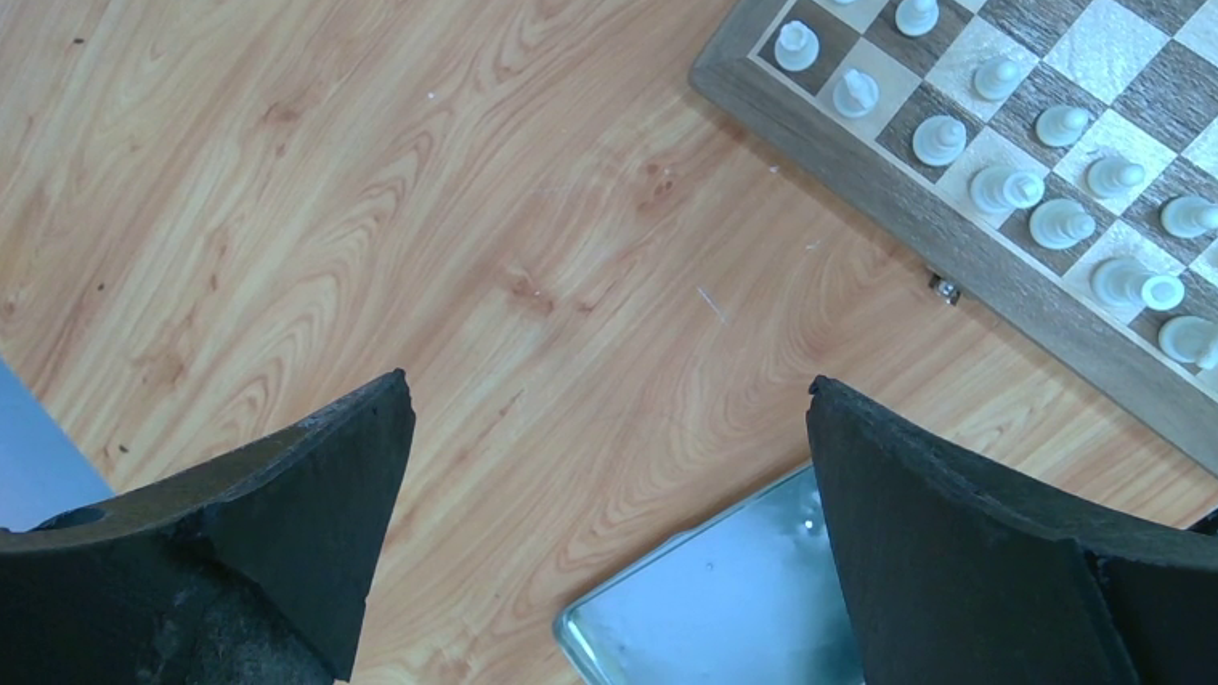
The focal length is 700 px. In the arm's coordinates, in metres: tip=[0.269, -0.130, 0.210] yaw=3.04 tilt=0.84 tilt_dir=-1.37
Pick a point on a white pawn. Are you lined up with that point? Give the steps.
White pawn: at (1191, 215)
Where the gripper would land, going straight down: (737, 304)
Gap right in the picture ≈ 0.169 m
Gap up in the picture ≈ 0.042 m
Picture right, in the arm's axes = (cos(yaw), sin(yaw)) = (cos(3.04), sin(3.04)) = (-0.995, 0.101)
Picture up, in the arm's axes = (-sin(yaw), cos(yaw)) = (-0.101, -0.995)
Move = gap right * picture right + gap up * picture up = 0.169 * (-0.995, 0.101) + 0.042 * (-0.101, -0.995) = (-0.172, -0.025) m
Goal = tip + move = (0.269, -0.130) + (-0.172, -0.025) = (0.097, -0.155) m
Length of the move = sqrt((-0.172)^2 + (-0.025)^2) = 0.174 m
Lined up (within 0.02 m)? 0.174 >= 0.02, so no
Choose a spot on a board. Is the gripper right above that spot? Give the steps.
Board: at (1135, 20)
Where the gripper would land, going straight down: (737, 304)
Gap right in the picture ≈ 0.148 m
Gap up in the picture ≈ 0.115 m
Picture right, in the arm's axes = (cos(yaw), sin(yaw)) = (cos(3.04), sin(3.04)) = (-0.995, 0.101)
Picture up, in the arm's axes = (-sin(yaw), cos(yaw)) = (-0.101, -0.995)
Move = gap right * picture right + gap up * picture up = 0.148 * (-0.995, 0.101) + 0.115 * (-0.101, -0.995) = (-0.159, -0.099) m
Goal = tip + move = (0.269, -0.130) + (-0.159, -0.099) = (0.110, -0.229) m
Length of the move = sqrt((-0.159)^2 + (-0.099)^2) = 0.187 m
Lined up (within 0.02 m)? 0.187 >= 0.02, so no
